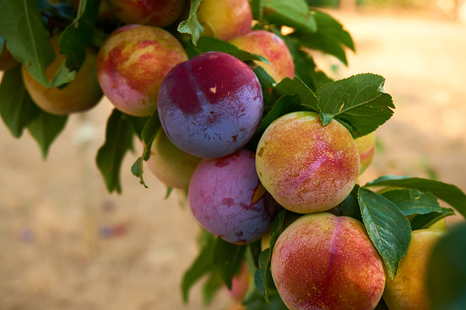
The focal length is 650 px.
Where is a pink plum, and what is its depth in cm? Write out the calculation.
Position in the image: (307, 162)
Opposite edges: (263, 134), (351, 190)
Apparent size = √((351 - 263)² + (190 - 134)²) = 104 px
Actual size ≈ 5.1 cm
Depth = focal length × actual size / apparent size = 650 × 5.1 / 104 = 31.9 cm
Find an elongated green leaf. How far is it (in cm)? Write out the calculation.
Position in the image: (385, 228)
Opposite edges: (366, 188), (395, 274)
Apparent size = √((395 - 366)² + (274 - 188)²) = 91 px
Actual size ≈ 4.5 cm
Depth = focal length × actual size / apparent size = 650 × 4.5 / 91 = 32.1 cm
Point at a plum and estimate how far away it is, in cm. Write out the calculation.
Position in the image: (211, 104)
Opposite edges: (173, 142), (248, 67)
Apparent size = √((248 - 173)² + (142 - 67)²) = 106 px
Actual size ≈ 5.4 cm
Depth = focal length × actual size / apparent size = 650 × 5.4 / 106 = 33.1 cm
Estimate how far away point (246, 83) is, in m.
0.335
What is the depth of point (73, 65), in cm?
38.1
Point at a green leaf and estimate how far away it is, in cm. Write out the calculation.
Position in the image: (267, 256)
Opposite edges: (260, 293), (282, 209)
Apparent size = √((282 - 260)² + (293 - 209)²) = 87 px
Actual size ≈ 4.6 cm
Depth = focal length × actual size / apparent size = 650 × 4.6 / 87 = 34.4 cm
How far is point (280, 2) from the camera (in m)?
0.428
